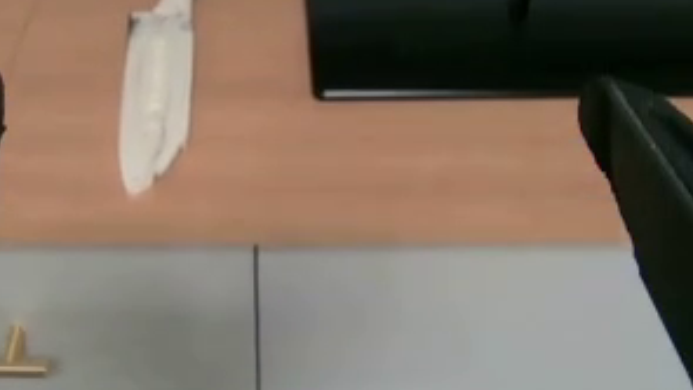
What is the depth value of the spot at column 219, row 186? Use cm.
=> 40.9
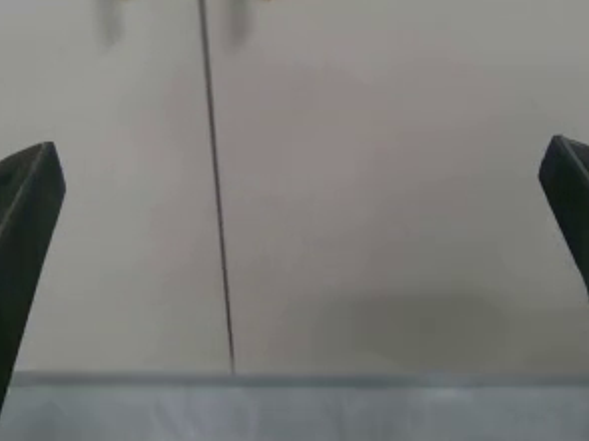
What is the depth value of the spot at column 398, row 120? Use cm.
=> 44.4
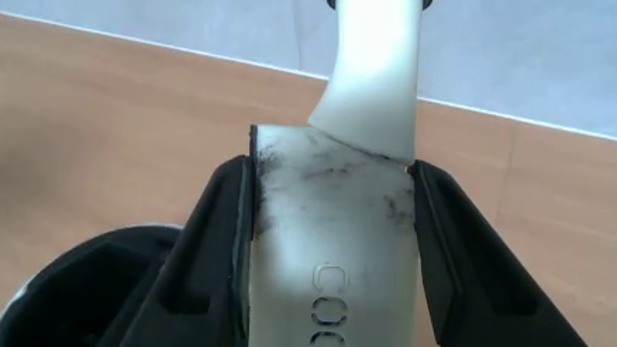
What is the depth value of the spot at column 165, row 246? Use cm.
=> 28.0
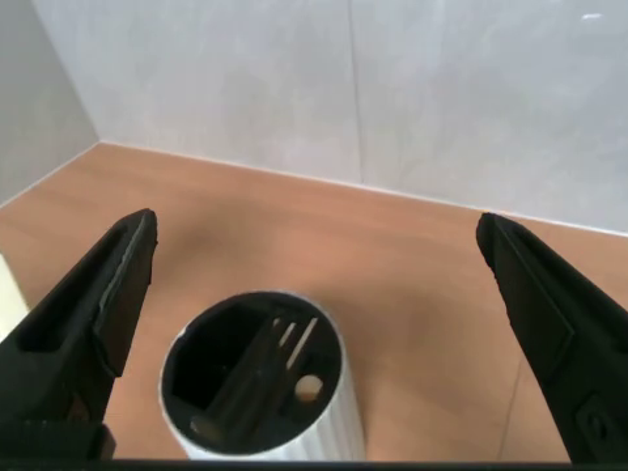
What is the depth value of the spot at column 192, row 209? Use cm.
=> 87.1
